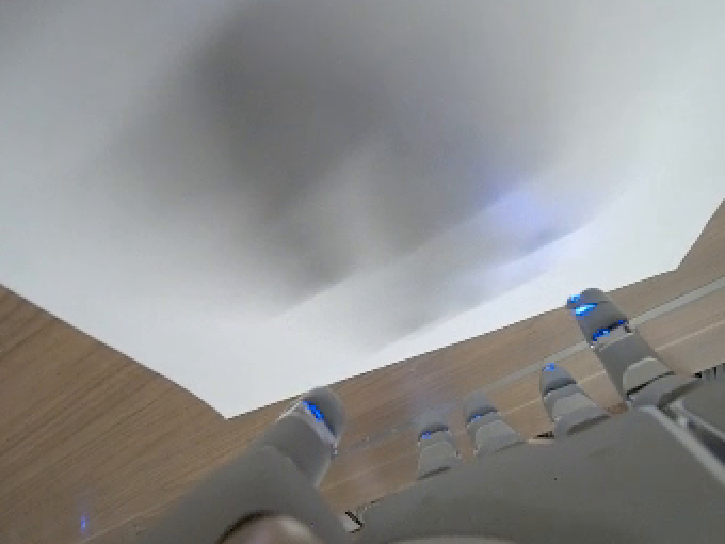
Tell me how far into the scene the surface at [201, 368] sits, measured from the camera. (Unit: m) Answer in JSON.
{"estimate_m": 0.237}
Are the camera and the surface at [143, 190] more than 0.4m apart? Answer in JSON.
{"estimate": false}
At which pixel can you see the paper, and how far away, in m? Answer in JSON.
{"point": [374, 133], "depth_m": 0.145}
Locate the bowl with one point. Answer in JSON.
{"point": null}
